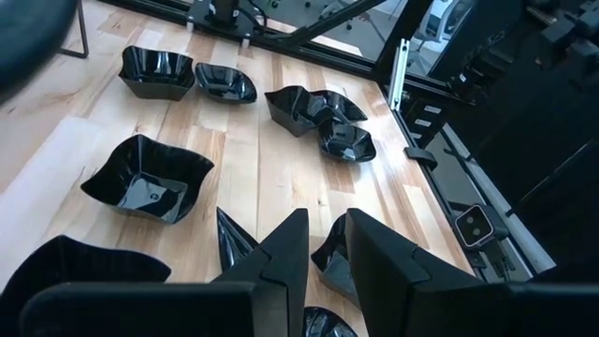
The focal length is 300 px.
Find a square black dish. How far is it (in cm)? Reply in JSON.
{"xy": [148, 179], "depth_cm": 31.2}
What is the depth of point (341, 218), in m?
0.316
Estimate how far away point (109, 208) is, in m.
0.278
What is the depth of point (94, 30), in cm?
47.7
